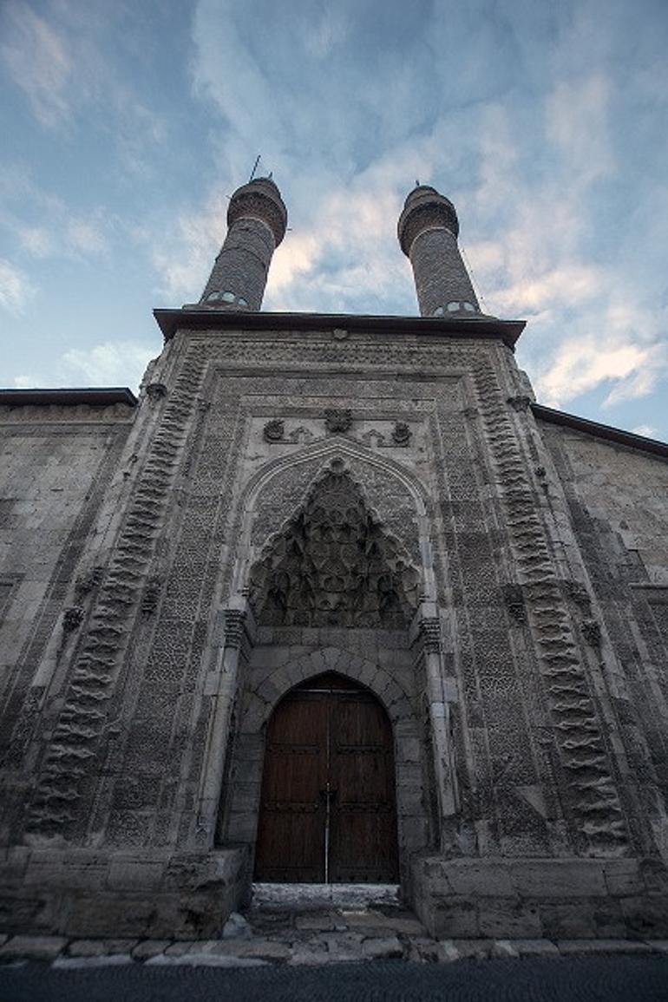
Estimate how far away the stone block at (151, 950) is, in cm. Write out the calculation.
Edge pixels: (133, 956), (170, 941)
Physical size ≈ 26.0 cm
Size in pixels = √((170 − 133)² + (956 − 941)²) = 40 px
Focal length ≈ 500 px
Depth = focal length × physical size / size in pixels = 500 × 26.0 / 40 = 325.0 cm
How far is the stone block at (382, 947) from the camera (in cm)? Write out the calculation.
Edge pixels: (362, 950), (403, 948)
Physical size ≈ 26.7 cm
Size in pixels = √((403 − 362)² + (950 − 948)²) = 41 px
Depth = focal length × physical size / size in pixels = 500 × 26.7 / 41 = 325.6 cm
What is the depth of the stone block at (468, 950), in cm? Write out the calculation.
Edge pixels: (437, 951), (491, 947)
Physical size ≈ 35.4 cm
Size in pixels = √((491 − 437)² + (951 − 947)²) = 54 px
Depth = focal length × physical size / size in pixels = 500 × 35.4 / 54 = 327.8 cm
